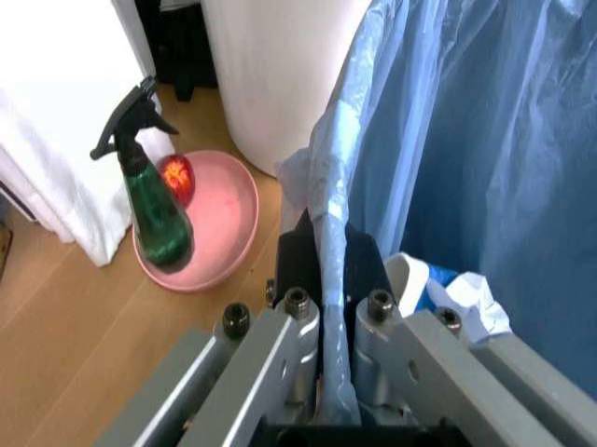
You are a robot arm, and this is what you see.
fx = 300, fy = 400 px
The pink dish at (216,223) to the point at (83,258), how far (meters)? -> roughly 0.223 m
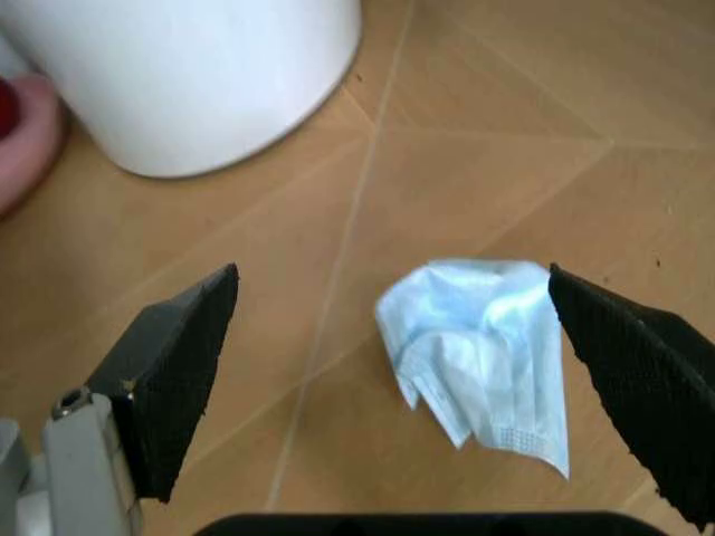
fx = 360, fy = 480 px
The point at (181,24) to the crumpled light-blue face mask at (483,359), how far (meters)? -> roughly 0.278 m
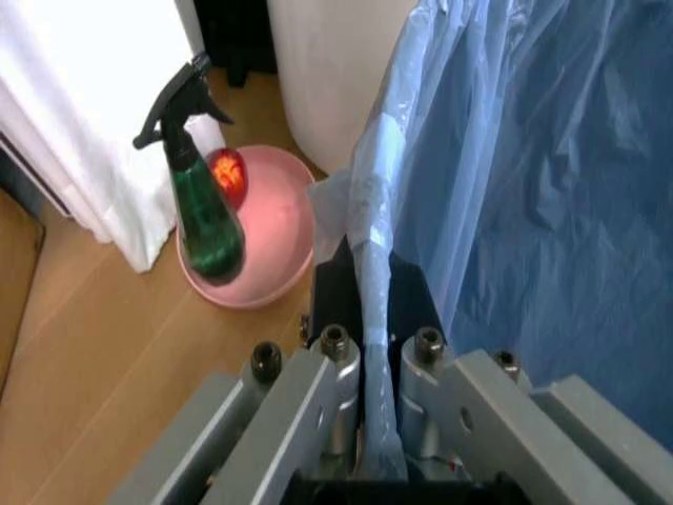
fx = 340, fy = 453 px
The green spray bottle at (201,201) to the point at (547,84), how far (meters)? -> roughly 0.340 m
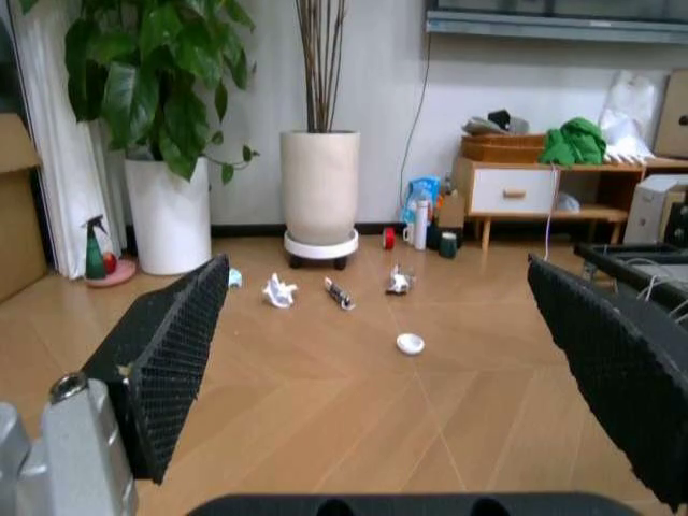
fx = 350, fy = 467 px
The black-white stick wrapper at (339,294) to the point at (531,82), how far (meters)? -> roughly 1.677 m
